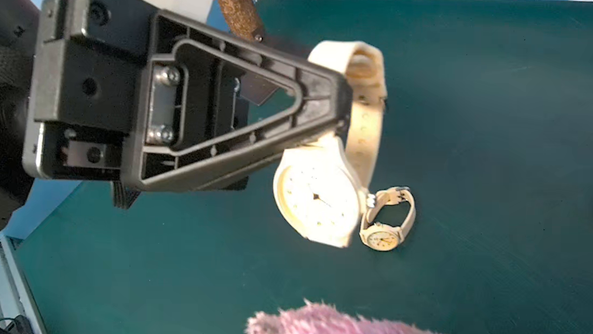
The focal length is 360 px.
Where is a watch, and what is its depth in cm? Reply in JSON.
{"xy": [380, 235], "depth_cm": 36.4}
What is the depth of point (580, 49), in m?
0.435
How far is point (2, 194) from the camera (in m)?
0.193
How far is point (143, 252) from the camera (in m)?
0.514
